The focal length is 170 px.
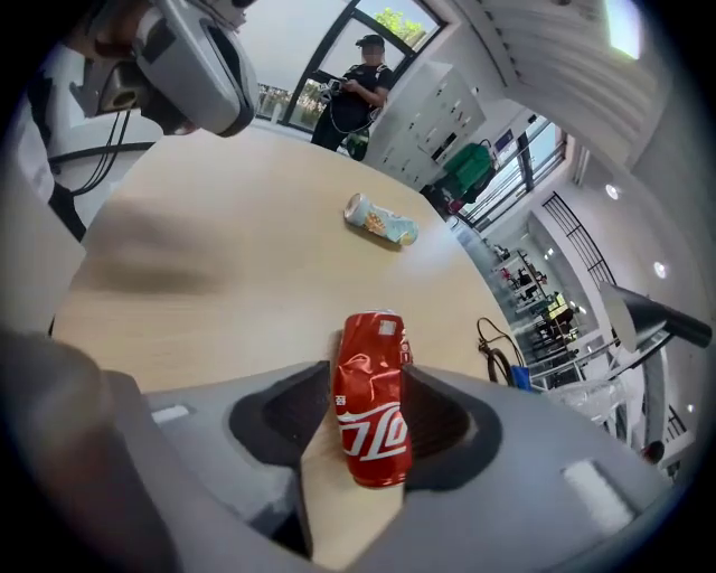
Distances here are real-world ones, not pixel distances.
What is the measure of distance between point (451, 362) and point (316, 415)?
0.239 meters

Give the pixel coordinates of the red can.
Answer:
(371, 415)

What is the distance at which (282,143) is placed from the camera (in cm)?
35.9

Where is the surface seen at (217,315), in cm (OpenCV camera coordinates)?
(-12.4, 2.9, 11.6)

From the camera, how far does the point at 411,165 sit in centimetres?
175.7

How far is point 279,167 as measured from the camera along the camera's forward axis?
287mm

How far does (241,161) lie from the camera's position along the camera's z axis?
0.238m

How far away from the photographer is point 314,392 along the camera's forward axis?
84 millimetres

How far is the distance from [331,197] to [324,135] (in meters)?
1.535

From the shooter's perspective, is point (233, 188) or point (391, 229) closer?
point (233, 188)

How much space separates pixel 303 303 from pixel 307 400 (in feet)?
0.342

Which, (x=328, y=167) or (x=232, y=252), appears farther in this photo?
(x=328, y=167)

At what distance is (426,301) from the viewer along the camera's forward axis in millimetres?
294

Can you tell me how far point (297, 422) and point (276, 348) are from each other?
7.4 cm

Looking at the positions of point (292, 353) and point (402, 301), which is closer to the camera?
point (292, 353)

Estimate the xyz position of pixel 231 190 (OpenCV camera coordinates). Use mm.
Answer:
(-194, -132, 192)

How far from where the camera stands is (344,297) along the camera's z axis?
0.201 meters

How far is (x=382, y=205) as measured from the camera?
434 millimetres
